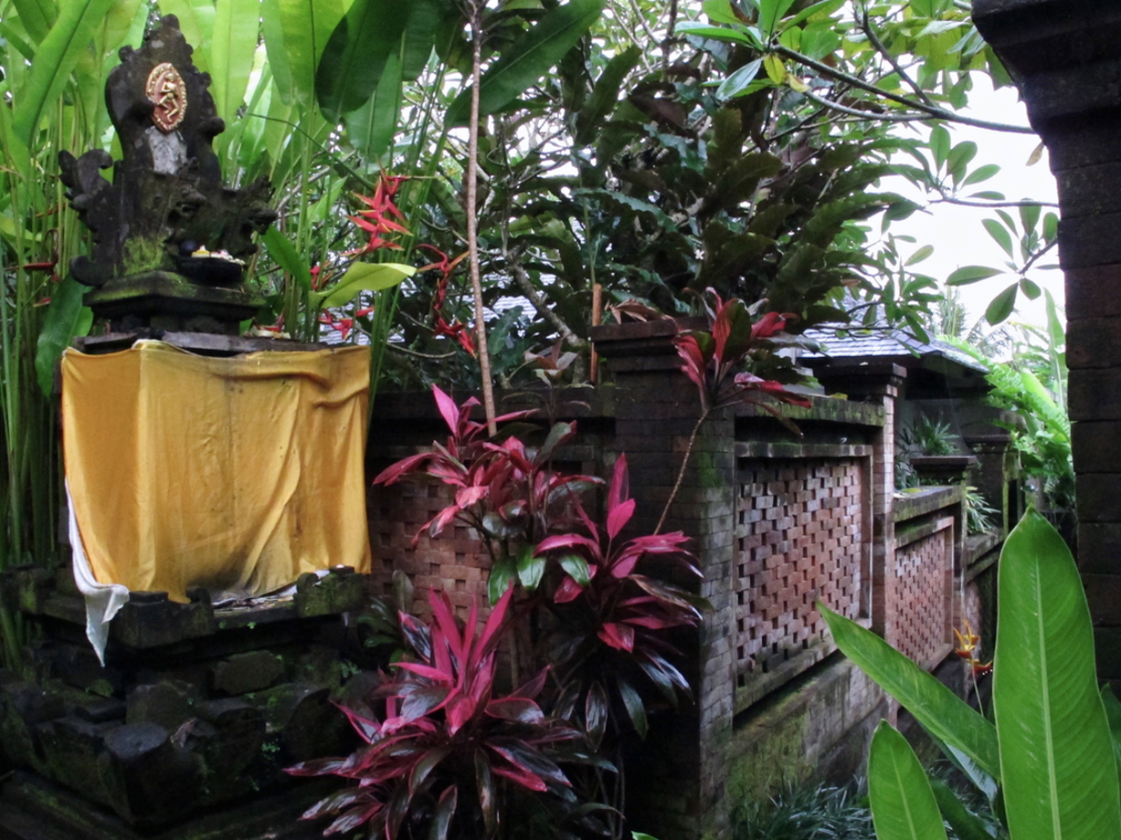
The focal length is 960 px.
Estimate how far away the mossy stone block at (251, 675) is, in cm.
343.4
